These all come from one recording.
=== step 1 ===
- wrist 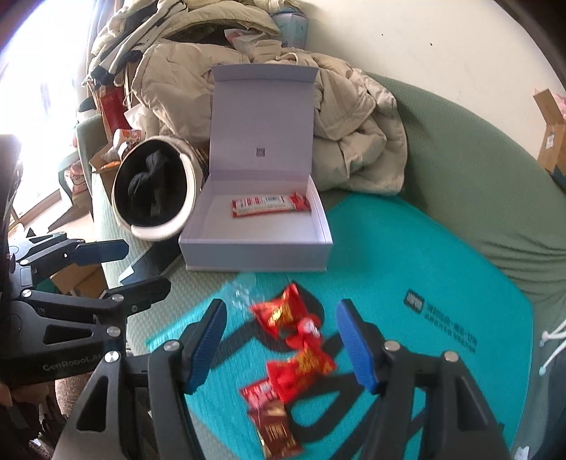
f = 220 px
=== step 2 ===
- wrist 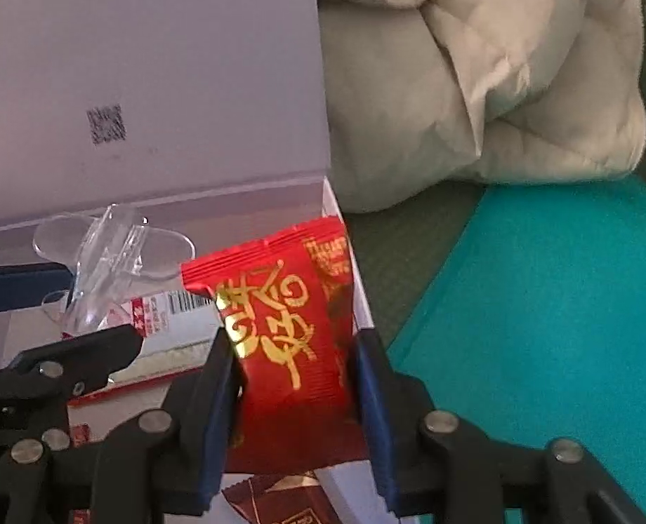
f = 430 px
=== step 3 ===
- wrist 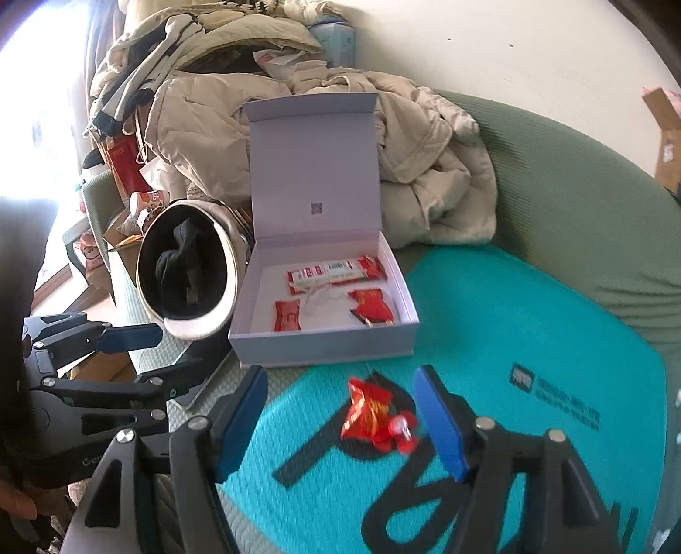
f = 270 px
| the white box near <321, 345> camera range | 29 cm |
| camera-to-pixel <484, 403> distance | 26 cm |
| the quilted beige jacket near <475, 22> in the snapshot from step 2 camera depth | 21 cm |
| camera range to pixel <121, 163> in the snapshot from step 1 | 34 cm |
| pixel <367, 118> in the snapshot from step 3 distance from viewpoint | 42 cm |
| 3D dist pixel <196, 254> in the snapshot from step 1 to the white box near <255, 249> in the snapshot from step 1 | 9 cm |
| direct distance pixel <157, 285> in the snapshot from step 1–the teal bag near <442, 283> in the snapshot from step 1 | 44 cm |
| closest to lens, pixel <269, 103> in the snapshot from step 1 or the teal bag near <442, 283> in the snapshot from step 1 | The teal bag near <442, 283> in the snapshot from step 1 |
